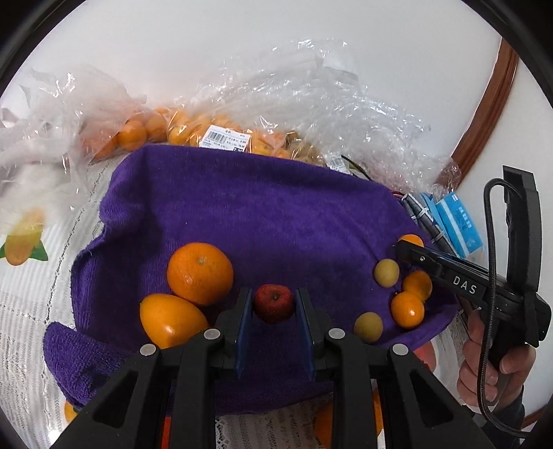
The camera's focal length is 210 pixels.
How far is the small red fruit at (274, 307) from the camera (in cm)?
11.8
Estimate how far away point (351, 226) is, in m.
0.237
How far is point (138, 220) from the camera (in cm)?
12.6
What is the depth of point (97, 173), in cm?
16.5
